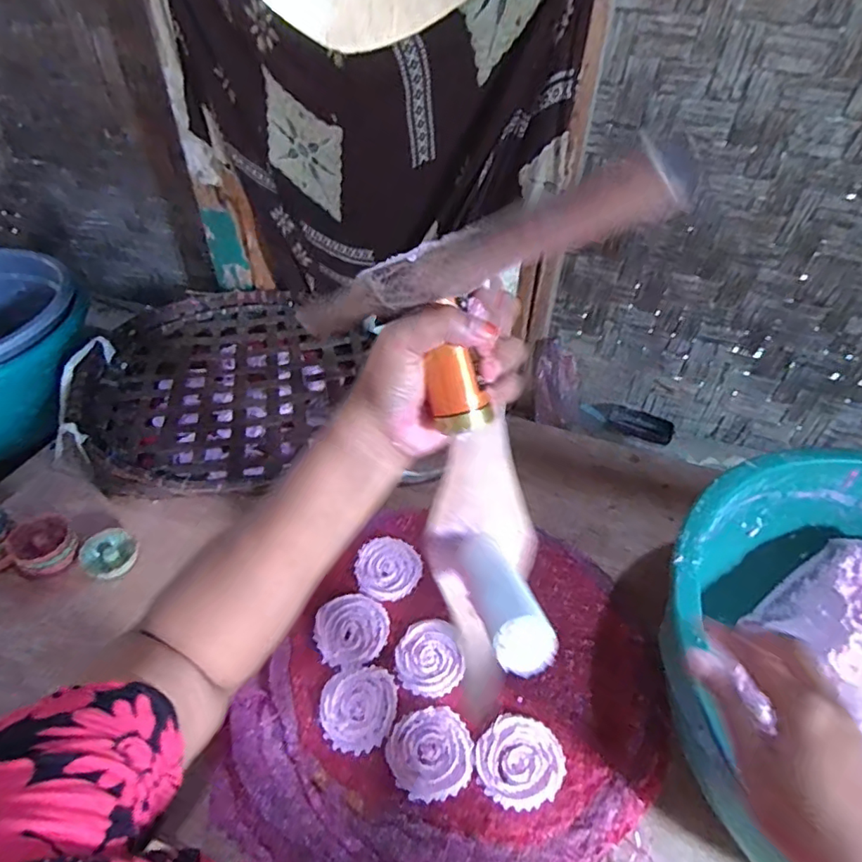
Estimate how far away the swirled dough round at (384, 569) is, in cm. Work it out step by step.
Edges: (353, 569), (422, 569)
Actual size ~ 8.1 cm
Size in the image = 422 - 353 = 69 px
Focal length ~ 540 px
Depth = focal length * actual size / size in the image = 540 * 8.1 / 69 = 63.4 cm
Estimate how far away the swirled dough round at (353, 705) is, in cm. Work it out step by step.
Edges: (358, 668), (358, 756)
Actual size ~ 8.4 cm
Size in the image = 756 - 668 = 88 px
Depth = focal length * actual size / size in the image = 540 * 8.4 / 88 = 51.5 cm
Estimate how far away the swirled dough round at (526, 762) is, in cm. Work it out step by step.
Edges: (520, 715), (520, 812)
Actual size ~ 8.9 cm
Size in the image = 812 - 715 = 97 px
Depth = focal length * actual size / size in the image = 540 * 8.9 / 97 = 49.5 cm
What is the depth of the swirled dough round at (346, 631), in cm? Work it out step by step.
Edges: (312, 631), (389, 631)
Actual size ~ 8.2 cm
Size in the image = 389 - 312 = 77 px
Depth = focal length * actual size / size in the image = 540 * 8.2 / 77 = 57.5 cm
